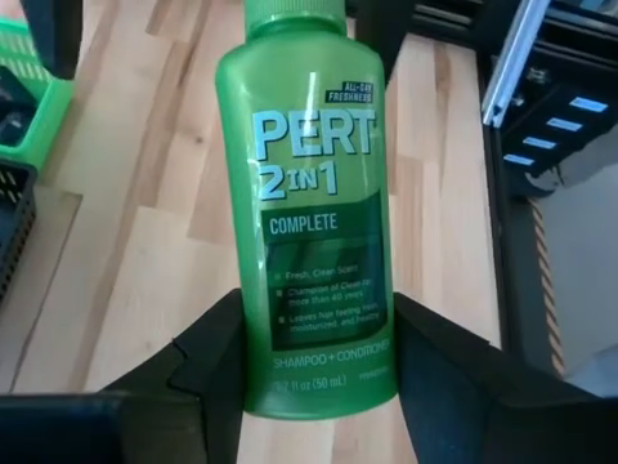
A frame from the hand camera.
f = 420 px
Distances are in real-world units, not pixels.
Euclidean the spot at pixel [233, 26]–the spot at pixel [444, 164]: 10.2 in.
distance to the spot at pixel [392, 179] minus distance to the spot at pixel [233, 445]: 12.7 in.
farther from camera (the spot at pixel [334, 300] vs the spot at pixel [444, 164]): The spot at pixel [444, 164].
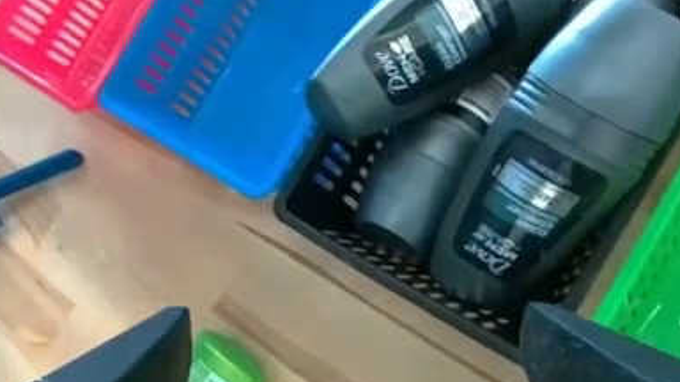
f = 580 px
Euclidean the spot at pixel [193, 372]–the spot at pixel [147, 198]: 4.5 in.
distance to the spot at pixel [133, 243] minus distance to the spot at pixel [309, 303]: 1.9 in.
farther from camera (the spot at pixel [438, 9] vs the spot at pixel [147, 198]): The spot at pixel [147, 198].
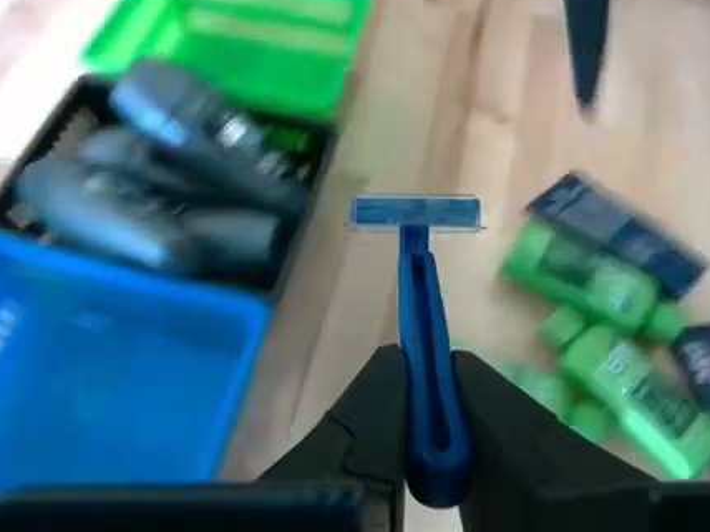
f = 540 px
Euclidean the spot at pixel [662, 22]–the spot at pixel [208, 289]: 16.6 in.
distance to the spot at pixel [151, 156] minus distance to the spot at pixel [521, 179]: -2.1 in.
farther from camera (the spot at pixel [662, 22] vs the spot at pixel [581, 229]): The spot at pixel [662, 22].
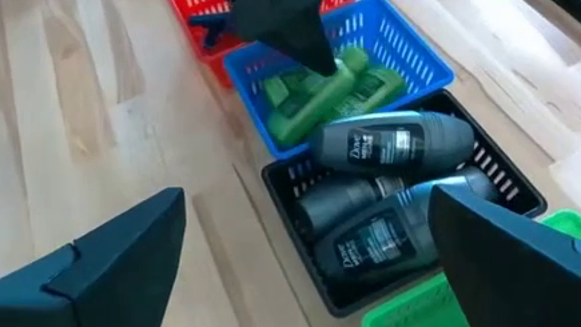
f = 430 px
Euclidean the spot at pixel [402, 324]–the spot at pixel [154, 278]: 9.4 in.
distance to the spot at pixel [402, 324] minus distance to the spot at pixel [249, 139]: -3.8 in.
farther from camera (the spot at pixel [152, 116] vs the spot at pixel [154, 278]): The spot at pixel [152, 116].
